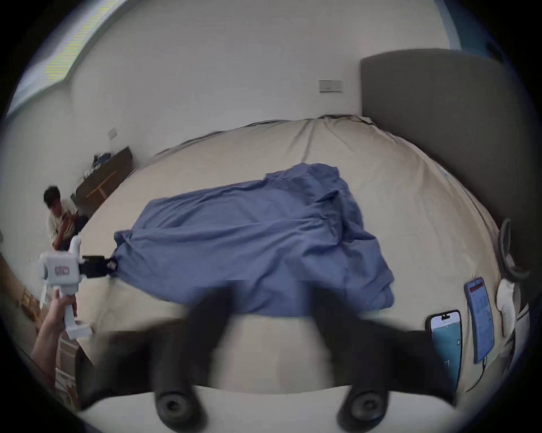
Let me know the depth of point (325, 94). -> Estimated at 93.5 cm.
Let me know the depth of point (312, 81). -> Estimated at 87.3 cm.
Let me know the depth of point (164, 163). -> Estimated at 88.5 cm.
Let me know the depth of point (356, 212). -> Estimated at 25.8 cm.
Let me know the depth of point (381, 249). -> Estimated at 22.7 cm.
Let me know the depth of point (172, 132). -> Estimated at 115.8 cm.
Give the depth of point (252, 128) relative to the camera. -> Around 100.8 cm.
